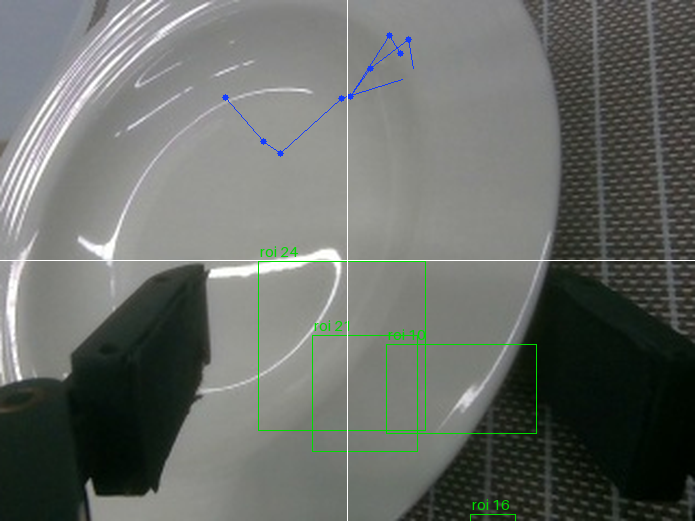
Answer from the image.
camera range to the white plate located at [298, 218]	15 cm
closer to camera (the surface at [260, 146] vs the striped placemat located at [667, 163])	The striped placemat located at [667, 163]
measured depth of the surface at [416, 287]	10 cm
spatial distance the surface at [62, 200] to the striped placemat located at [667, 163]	21 cm
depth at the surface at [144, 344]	7 cm
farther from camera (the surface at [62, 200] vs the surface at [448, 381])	The surface at [62, 200]
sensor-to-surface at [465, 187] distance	10 cm
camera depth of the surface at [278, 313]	15 cm
